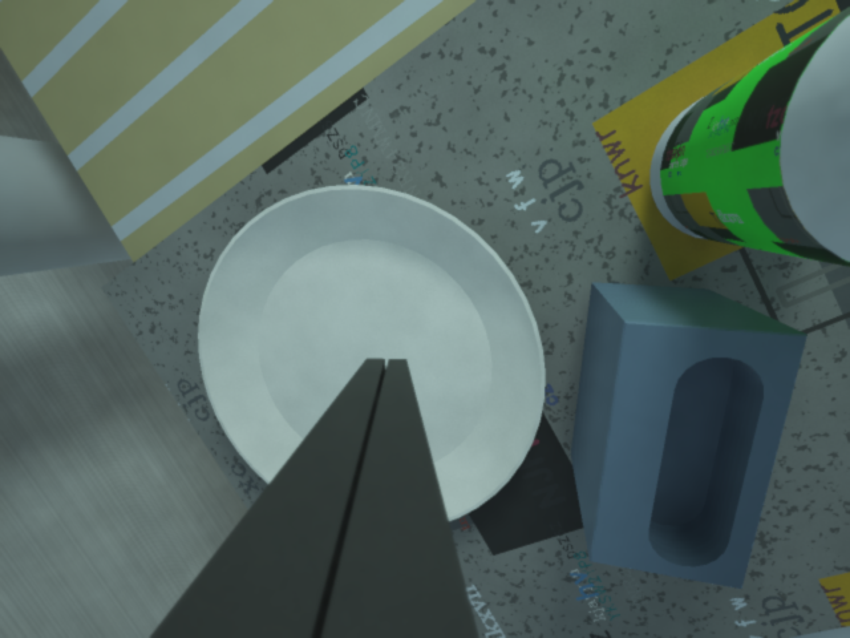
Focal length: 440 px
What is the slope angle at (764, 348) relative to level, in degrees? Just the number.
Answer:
0
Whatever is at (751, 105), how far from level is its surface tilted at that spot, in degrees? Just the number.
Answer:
90
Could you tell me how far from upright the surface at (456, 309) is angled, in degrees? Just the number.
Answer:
90
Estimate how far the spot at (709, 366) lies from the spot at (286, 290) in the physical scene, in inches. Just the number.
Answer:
7
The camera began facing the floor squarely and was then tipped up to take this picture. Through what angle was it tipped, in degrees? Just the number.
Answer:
19
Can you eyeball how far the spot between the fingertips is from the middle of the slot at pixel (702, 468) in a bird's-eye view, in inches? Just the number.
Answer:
4
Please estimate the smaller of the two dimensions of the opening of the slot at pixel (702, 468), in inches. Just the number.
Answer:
1
